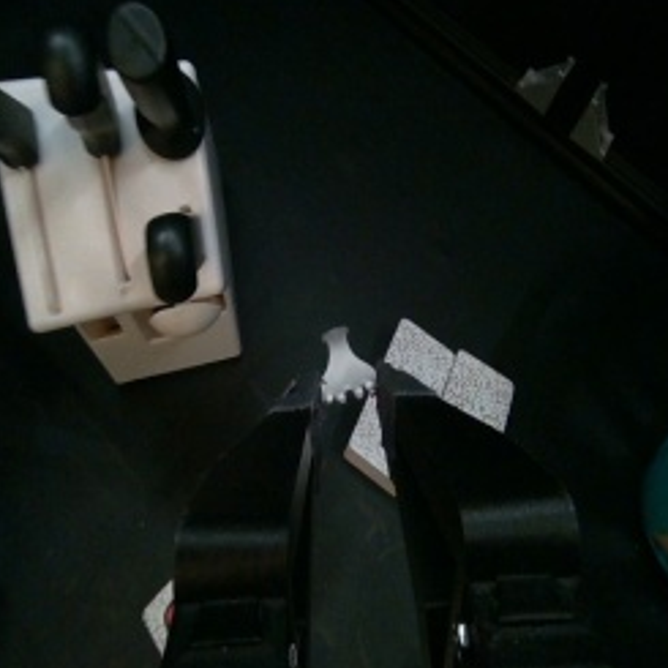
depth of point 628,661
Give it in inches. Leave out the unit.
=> 9.4
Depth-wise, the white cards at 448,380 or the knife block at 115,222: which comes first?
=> knife block
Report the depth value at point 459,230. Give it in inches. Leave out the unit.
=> 12.6
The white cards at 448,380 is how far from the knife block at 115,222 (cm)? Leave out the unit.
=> 19.5
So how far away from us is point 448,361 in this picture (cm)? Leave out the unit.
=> 27.0
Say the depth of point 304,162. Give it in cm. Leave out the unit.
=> 32.6
